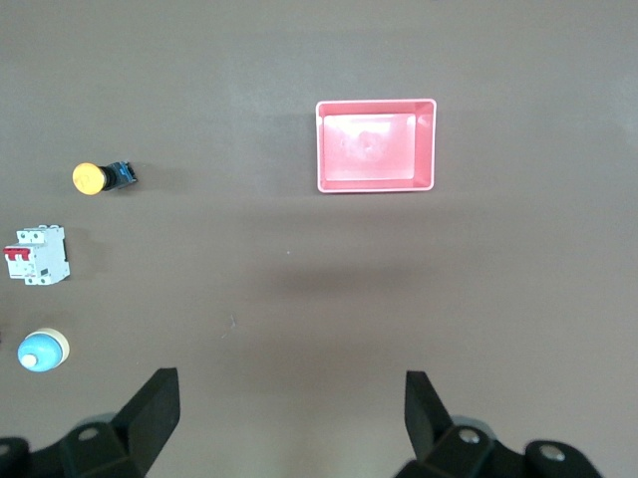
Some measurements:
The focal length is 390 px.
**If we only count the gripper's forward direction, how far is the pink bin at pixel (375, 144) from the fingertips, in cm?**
about 39.1 centimetres

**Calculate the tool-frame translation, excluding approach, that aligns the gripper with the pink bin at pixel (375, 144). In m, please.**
right 0.089 metres and up 0.148 metres

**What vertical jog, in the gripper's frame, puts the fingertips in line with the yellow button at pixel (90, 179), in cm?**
up 9.8 centimetres

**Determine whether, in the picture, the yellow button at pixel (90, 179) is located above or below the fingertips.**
above

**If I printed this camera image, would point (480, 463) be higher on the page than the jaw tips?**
no

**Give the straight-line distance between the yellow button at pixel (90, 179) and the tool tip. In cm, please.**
about 43.1 centimetres

